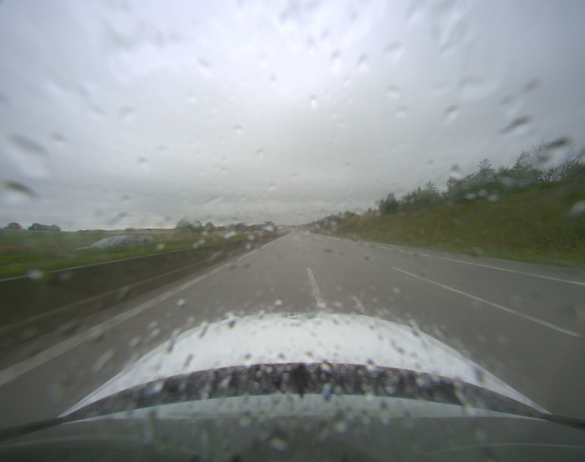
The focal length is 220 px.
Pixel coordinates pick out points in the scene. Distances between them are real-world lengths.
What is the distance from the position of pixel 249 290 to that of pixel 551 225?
19156 mm

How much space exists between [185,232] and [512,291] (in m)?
79.6

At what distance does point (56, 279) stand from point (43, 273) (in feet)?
0.63

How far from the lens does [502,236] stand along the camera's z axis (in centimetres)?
1519

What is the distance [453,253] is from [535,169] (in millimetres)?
21169

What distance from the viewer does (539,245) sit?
13118 millimetres

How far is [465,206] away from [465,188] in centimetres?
590

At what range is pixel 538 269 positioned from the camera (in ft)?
27.0

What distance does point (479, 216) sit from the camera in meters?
22.3

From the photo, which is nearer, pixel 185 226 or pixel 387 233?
pixel 387 233

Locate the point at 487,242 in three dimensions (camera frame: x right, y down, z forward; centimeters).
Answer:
(1433, 97, 1641)

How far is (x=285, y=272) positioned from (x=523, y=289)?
260 inches

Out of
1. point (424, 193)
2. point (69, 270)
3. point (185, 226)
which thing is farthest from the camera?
point (185, 226)

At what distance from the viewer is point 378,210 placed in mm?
74087

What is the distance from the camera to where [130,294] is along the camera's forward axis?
507 centimetres

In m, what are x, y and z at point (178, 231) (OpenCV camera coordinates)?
(-38.98, 0.49, 72.41)

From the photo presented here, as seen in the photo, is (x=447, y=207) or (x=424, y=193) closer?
(x=447, y=207)

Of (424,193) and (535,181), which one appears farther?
(424,193)

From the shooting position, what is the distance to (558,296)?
4917 millimetres

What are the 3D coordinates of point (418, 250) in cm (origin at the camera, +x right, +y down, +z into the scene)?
(882, 152, 1590)

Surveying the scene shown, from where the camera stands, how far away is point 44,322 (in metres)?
3.36

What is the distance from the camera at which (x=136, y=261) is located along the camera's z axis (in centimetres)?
558

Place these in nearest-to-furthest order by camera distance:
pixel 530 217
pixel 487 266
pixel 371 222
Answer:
pixel 487 266 → pixel 530 217 → pixel 371 222
